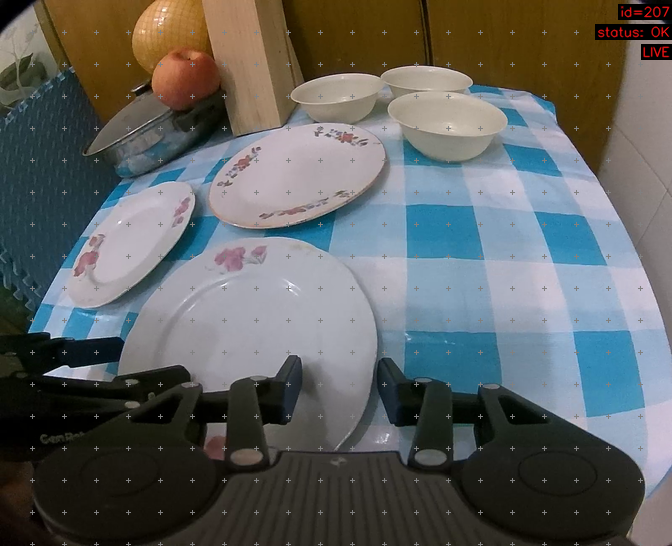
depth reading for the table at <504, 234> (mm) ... 210
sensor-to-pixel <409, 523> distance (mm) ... 39
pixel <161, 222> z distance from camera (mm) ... 281
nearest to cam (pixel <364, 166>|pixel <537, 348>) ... pixel <537, 348>
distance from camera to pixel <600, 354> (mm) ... 145
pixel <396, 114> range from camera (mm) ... 266
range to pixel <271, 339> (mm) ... 184
